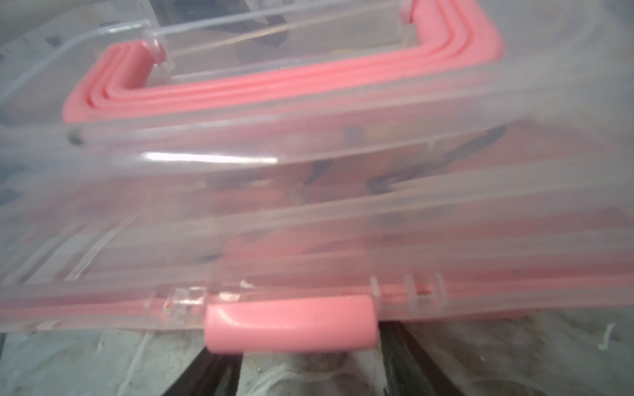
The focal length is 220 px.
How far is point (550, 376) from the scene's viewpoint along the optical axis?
4.27 inches

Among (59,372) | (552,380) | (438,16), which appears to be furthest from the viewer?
(59,372)

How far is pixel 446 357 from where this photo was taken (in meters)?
0.118

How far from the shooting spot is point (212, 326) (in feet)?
0.208

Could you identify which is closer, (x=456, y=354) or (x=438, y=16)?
(x=438, y=16)

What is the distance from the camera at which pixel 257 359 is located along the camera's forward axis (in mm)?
129

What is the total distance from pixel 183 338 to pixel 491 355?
17.7 cm

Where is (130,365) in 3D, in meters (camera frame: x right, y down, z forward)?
(-0.111, 0.097, 0.136)

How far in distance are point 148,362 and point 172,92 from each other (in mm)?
155

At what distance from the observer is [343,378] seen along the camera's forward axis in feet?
0.389

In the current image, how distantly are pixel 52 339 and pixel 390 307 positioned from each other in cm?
22.5

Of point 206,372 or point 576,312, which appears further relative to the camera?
point 576,312

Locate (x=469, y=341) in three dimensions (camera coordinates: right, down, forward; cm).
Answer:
(8.5, 7.3, 12.0)

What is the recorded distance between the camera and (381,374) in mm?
117

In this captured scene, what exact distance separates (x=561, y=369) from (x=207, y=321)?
0.166 metres

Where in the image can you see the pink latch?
[292, 329]

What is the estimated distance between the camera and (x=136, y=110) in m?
0.063

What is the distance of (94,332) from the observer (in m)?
0.150
